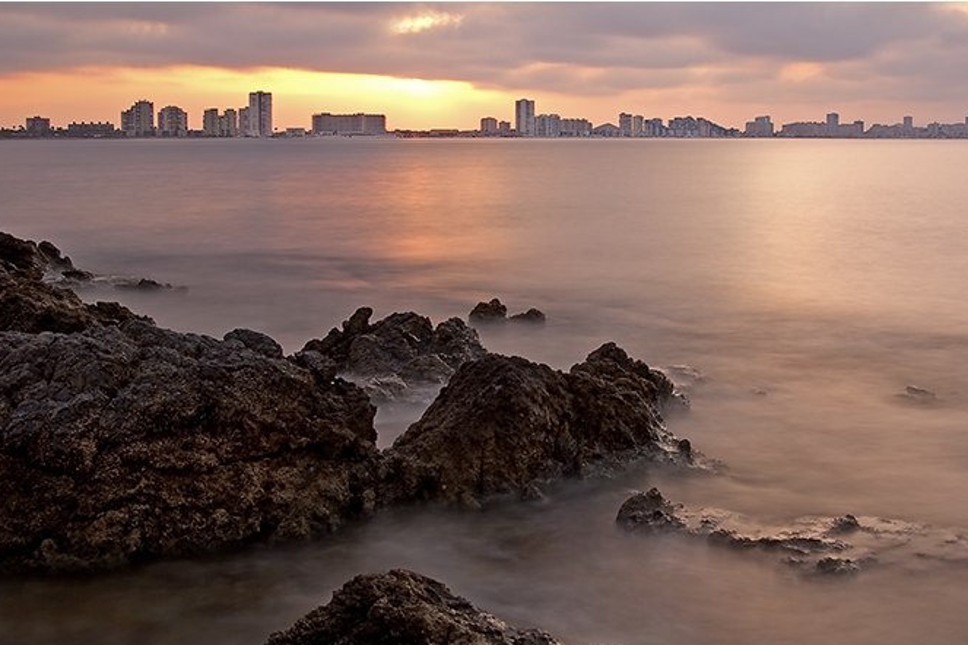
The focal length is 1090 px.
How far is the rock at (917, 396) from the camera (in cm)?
914.8
